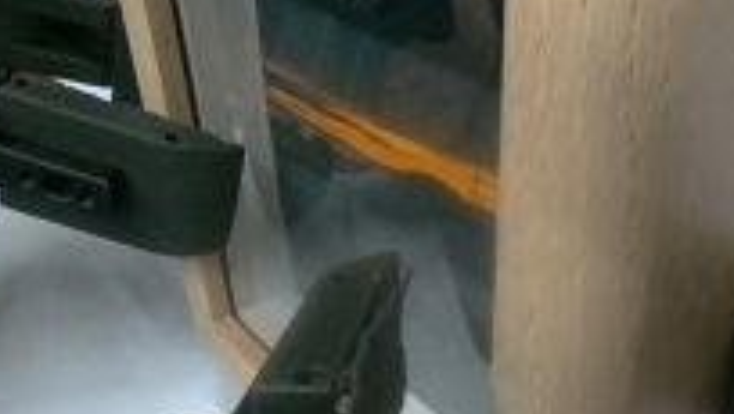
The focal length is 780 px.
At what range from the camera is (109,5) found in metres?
0.19

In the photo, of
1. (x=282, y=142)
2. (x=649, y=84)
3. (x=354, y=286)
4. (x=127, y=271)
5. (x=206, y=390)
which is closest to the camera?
(x=649, y=84)

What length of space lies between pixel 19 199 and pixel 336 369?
101 millimetres

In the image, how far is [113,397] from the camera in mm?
211

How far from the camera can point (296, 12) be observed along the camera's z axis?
0.11 metres

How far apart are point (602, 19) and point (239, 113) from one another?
96mm

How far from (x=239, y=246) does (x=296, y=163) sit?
0.04 metres

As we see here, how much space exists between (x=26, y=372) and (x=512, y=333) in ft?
0.64

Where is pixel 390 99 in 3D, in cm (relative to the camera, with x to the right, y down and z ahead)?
(0.3, -1.3, 9.8)

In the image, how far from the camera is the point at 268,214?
152mm

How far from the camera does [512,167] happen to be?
0.07 m

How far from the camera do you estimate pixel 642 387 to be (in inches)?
2.80

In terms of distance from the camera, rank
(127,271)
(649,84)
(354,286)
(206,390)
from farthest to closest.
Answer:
(127,271)
(206,390)
(354,286)
(649,84)

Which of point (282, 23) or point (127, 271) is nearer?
point (282, 23)

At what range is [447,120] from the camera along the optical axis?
8.9 cm

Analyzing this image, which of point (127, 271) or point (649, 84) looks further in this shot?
point (127, 271)

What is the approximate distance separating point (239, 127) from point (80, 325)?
4.61 inches

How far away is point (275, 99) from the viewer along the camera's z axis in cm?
12.8

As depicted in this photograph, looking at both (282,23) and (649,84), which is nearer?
(649,84)

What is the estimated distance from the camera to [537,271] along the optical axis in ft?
0.22

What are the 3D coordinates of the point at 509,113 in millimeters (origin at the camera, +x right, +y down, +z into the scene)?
(12, -8, 66)

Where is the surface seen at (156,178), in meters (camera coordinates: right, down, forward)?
(-0.036, -0.005, 0.146)

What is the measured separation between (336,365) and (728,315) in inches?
1.68
